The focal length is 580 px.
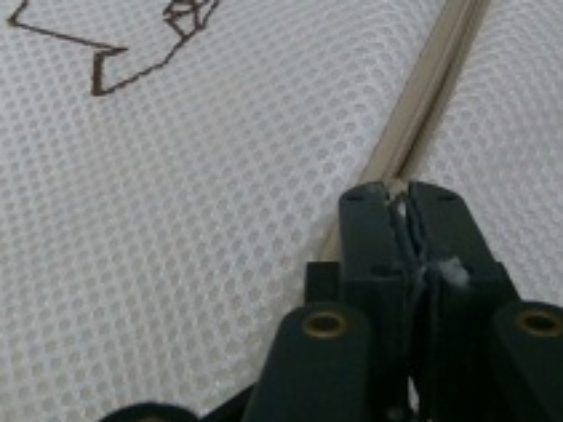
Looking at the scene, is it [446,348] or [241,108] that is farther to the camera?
[241,108]

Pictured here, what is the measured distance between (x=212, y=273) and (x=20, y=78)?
0.324 feet

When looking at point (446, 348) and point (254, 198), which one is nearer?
point (446, 348)

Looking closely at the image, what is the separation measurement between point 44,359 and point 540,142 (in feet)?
0.441

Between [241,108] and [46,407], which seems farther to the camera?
[241,108]

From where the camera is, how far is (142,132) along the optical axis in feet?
0.532

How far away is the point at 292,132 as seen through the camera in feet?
0.482

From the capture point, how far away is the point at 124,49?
18.6 centimetres

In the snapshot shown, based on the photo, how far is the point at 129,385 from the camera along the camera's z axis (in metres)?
0.116

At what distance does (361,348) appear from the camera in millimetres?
67

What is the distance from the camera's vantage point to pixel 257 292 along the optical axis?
0.123 meters

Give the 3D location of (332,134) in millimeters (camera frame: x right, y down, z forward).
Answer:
(13, -19, 144)

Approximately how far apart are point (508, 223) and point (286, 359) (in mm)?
103

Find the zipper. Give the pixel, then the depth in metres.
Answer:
(460, 30), 0.174 metres

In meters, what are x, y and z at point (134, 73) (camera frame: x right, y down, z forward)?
(-0.044, -0.042, 0.181)

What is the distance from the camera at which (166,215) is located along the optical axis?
14.1 centimetres

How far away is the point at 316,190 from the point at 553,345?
0.077 m

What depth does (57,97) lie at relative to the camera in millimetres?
175
